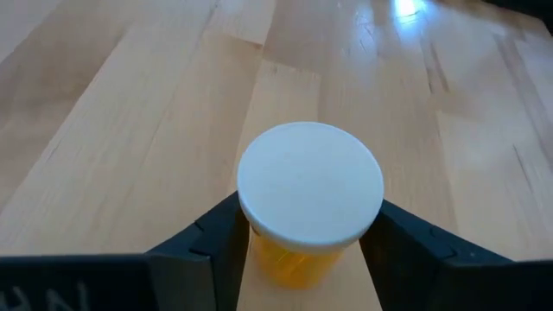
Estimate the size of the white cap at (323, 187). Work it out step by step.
Physical size: about 4.4 cm
Edge pixels: (238, 187), (383, 187)
Apparent size = 383 - 238 = 145 px
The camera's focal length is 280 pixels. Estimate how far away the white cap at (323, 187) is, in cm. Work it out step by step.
Distance from the camera = focal length * physical size / apparent size = 280 * 4.4 / 145 = 8.5 cm
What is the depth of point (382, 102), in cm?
22.9
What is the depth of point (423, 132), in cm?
22.0
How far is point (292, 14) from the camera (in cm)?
26.8
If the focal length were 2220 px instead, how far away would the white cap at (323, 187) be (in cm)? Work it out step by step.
Distance from the camera = focal length * physical size / apparent size = 2220 * 4.4 / 145 = 67.4 cm
